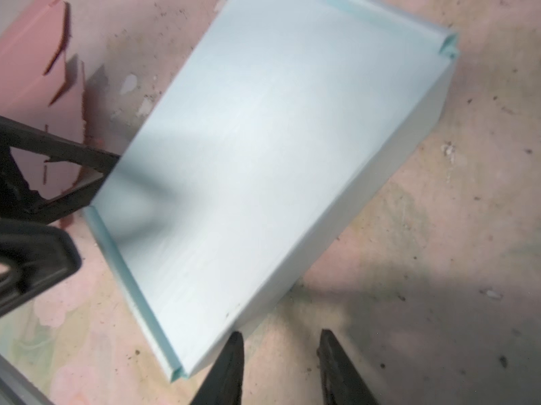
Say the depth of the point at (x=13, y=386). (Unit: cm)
The point at (x=13, y=386) sits 20.1 centimetres from the camera.

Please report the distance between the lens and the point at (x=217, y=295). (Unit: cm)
The range from the camera to the point at (x=217, y=295) is 8.9 centimetres.

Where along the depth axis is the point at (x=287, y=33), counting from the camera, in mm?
Relative to the camera, the point at (x=287, y=33) sits at a depth of 101 millimetres.

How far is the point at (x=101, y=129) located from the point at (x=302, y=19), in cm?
A straight line from the point at (x=101, y=129) to the point at (x=302, y=19) would be 20.0 centimetres long.

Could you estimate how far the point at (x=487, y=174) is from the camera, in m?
Relative to the camera, the point at (x=487, y=174) sits at a depth of 0.095 metres.

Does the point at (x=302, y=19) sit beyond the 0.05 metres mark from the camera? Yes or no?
Yes

